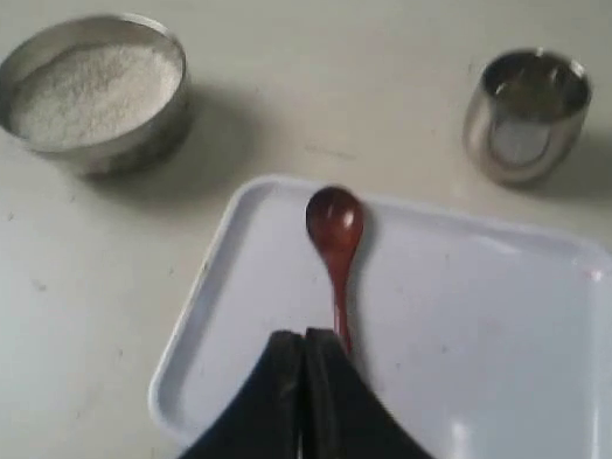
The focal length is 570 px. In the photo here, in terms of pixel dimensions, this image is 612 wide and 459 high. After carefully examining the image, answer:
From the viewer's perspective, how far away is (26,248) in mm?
408

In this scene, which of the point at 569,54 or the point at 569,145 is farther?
the point at 569,54

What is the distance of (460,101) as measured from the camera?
17.74 inches

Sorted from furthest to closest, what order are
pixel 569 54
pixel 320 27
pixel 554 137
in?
pixel 320 27 > pixel 569 54 > pixel 554 137

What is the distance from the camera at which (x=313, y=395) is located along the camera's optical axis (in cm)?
9.1

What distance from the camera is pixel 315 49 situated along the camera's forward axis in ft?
1.621

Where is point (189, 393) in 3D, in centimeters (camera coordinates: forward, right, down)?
(34.3, -6.8, 9.6)

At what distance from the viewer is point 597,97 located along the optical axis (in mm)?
444

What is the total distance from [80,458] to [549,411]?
0.263 metres

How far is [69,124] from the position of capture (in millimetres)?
405

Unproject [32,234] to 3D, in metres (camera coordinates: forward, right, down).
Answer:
(0.413, -0.195, 0.003)

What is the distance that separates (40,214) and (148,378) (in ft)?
0.520

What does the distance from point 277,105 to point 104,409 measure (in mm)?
256

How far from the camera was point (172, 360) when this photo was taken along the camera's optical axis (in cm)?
35.0

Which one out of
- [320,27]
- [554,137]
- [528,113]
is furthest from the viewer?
[320,27]

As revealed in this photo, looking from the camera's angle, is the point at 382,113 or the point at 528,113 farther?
the point at 382,113

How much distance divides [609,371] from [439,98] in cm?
23.1

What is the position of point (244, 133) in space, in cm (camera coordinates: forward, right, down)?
(44.9, -4.8, -7.5)

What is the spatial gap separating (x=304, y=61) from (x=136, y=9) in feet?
0.582

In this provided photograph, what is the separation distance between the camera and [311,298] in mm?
369

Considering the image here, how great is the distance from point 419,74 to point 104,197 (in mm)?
267

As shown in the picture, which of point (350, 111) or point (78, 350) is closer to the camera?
point (78, 350)

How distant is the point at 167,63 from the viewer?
16.91 inches
